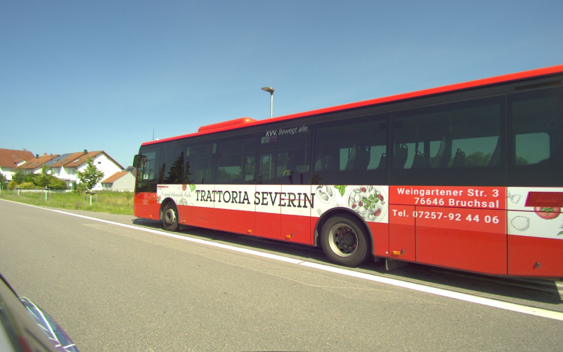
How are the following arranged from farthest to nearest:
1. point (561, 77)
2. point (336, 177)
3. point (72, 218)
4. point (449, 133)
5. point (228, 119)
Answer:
point (72, 218) → point (228, 119) → point (449, 133) → point (336, 177) → point (561, 77)

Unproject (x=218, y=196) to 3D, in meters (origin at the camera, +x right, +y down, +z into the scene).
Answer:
(-1.53, 0.54, 7.59)

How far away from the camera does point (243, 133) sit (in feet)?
23.9

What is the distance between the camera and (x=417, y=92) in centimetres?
466

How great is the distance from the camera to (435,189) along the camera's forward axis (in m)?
4.33

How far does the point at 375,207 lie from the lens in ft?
16.0

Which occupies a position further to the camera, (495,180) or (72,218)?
(72,218)

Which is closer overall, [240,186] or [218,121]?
[240,186]

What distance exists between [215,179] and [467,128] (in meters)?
5.90

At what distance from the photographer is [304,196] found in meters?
5.83

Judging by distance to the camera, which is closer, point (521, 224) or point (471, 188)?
point (521, 224)

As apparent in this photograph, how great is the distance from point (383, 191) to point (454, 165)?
107cm

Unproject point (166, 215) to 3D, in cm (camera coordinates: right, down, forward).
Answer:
(-346, 123, 918)

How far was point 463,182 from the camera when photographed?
162 inches

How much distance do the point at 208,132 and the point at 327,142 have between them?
3315mm

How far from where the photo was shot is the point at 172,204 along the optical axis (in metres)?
9.19

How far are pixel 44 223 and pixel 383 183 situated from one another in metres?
12.3

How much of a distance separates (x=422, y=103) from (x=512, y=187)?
168 cm

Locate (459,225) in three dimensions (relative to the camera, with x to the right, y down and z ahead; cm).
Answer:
(255, 69, 409)

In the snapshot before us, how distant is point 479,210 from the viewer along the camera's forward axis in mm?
3973

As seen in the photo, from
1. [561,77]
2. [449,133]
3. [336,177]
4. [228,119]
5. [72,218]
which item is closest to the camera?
[561,77]

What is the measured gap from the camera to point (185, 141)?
8.83 meters

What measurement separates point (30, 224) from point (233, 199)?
8880 mm
